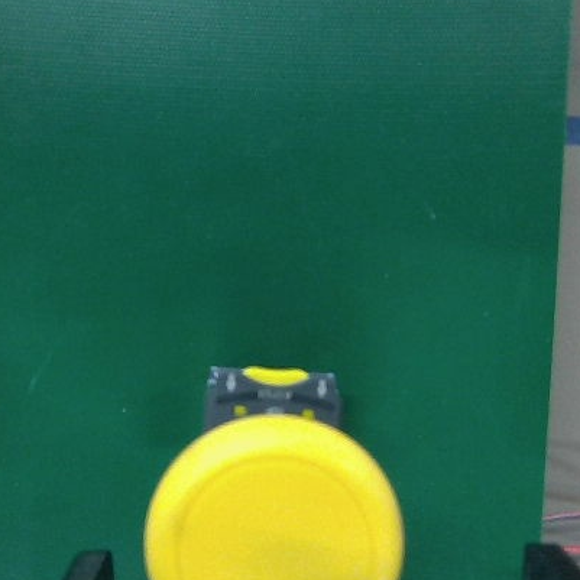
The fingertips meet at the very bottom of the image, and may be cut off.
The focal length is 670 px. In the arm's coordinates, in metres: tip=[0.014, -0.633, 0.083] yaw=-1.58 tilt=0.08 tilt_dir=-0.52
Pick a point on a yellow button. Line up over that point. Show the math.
Yellow button: at (272, 538)
Going straight down, the gripper lands at: (314, 561)
Offset right in the image ~ -0.011 m
Offset up in the image ~ 0.017 m
Image right, in the arm's axes = (cos(yaw), sin(yaw)) = (cos(-1.58), sin(-1.58)) = (-0.009, -1.000)
Image up, in the arm's axes = (-sin(yaw), cos(yaw)) = (1.000, -0.009)
Move = offset right * image right + offset up * image up = -0.011 * (-0.009, -1.000) + 0.017 * (1.000, -0.009) = (0.017, 0.011) m
Goal = tip + move = (0.014, -0.633) + (0.017, 0.011) = (0.031, -0.622) m
Length of the move = sqrt(0.017**2 + 0.011**2) = 0.02025 m
Lined up already (within 0.02 m)? 0.02025 >= 0.02, so no
